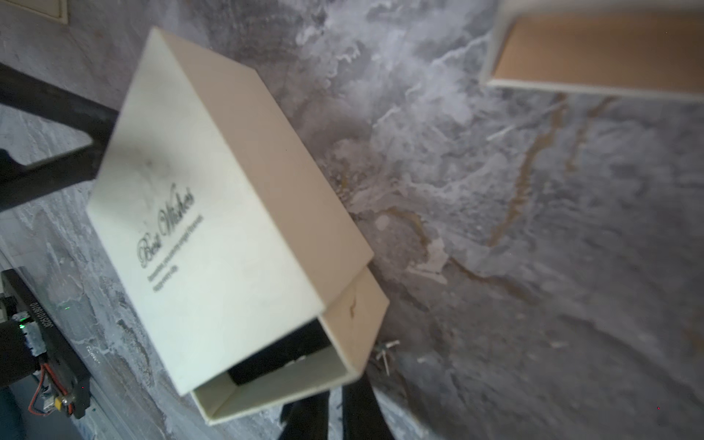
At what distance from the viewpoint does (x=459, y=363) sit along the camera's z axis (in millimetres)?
79

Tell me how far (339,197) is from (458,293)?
0.158 ft

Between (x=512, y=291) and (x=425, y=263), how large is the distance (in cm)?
2.4

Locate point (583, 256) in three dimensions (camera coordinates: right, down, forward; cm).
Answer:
(6.1, 0.9, 6.1)

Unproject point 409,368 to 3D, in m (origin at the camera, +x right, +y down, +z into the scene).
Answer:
(0.026, 0.050, 0.088)

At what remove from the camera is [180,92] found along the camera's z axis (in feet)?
0.223

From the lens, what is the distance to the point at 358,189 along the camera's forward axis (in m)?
0.084

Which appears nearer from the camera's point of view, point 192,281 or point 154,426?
point 192,281

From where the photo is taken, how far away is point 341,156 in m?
0.085

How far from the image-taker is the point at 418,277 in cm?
8.0

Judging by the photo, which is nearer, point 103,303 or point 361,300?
point 361,300

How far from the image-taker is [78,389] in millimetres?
246

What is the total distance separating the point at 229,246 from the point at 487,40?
83 mm

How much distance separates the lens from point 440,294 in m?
0.078

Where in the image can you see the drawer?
[354, 327]

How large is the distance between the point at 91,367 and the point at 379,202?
0.335m

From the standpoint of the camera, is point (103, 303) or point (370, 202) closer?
point (370, 202)

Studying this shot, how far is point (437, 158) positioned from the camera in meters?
0.072
